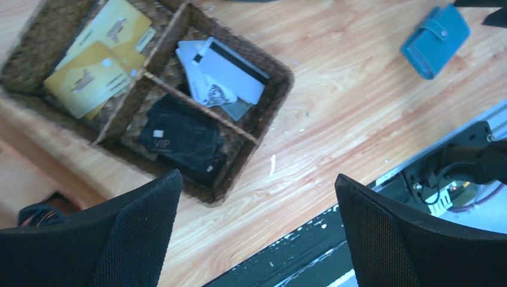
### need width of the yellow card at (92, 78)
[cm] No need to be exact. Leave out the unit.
9

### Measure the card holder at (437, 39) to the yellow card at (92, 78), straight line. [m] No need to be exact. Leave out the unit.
0.52

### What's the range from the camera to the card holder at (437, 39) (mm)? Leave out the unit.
413

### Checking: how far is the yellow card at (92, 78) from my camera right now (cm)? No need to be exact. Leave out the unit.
32

